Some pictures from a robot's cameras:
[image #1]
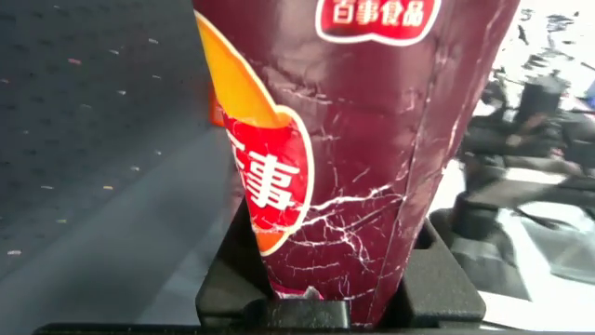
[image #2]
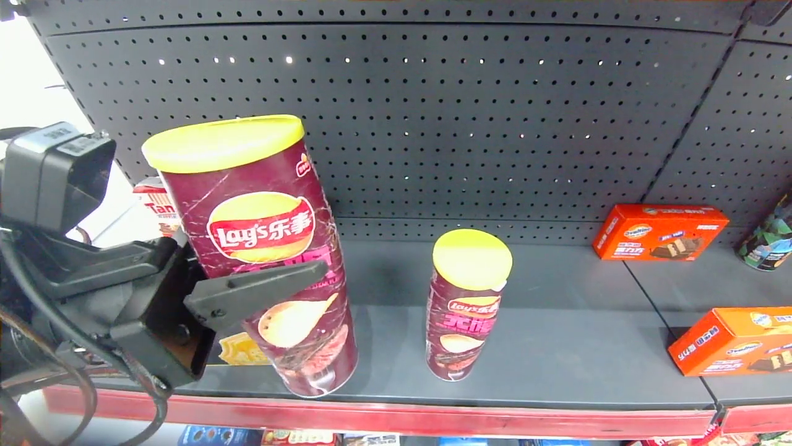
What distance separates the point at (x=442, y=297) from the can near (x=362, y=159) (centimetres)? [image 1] 3.9 centimeters
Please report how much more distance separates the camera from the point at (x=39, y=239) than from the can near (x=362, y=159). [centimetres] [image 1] 30.0 centimeters
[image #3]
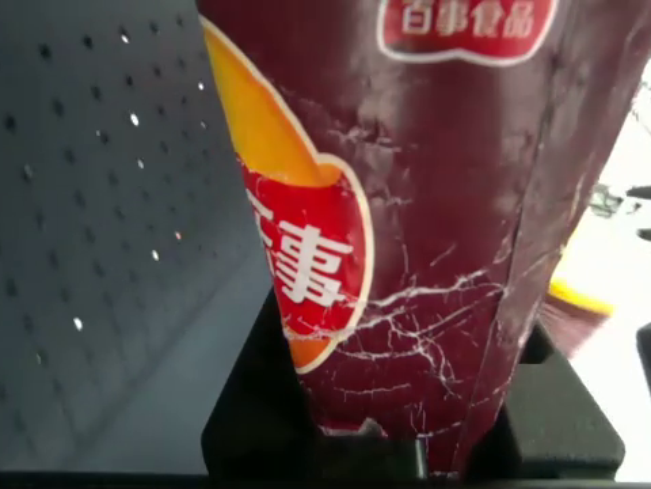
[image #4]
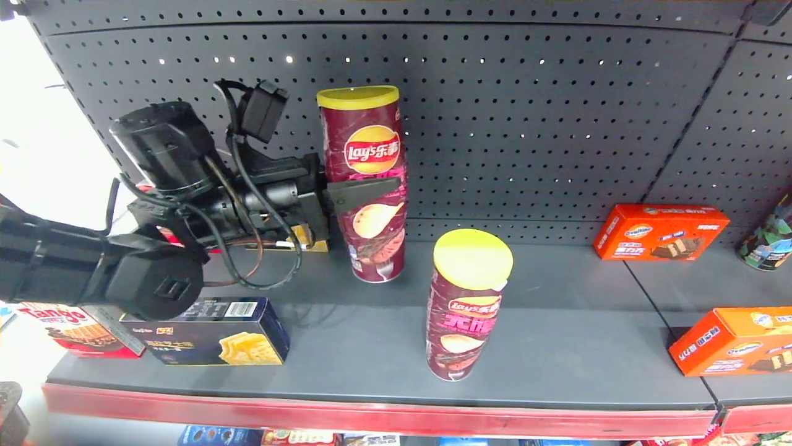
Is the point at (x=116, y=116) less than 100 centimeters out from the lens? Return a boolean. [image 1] true
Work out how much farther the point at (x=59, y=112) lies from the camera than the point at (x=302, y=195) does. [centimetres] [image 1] 28.6 centimeters
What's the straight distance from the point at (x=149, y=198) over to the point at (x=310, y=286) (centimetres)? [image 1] 45.6 centimeters
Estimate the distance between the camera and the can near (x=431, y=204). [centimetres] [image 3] 5.1 centimeters
